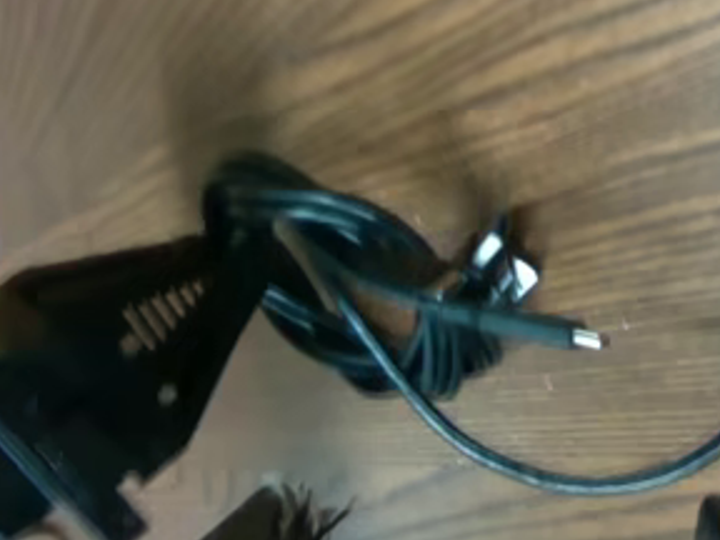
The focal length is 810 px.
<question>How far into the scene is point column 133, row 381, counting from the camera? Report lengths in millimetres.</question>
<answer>267</answer>
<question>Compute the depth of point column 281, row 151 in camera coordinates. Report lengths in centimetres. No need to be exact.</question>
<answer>31</answer>
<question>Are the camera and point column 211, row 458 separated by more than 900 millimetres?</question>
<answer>no</answer>
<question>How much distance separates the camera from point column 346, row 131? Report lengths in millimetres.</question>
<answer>280</answer>
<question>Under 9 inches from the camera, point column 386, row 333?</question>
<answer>no</answer>
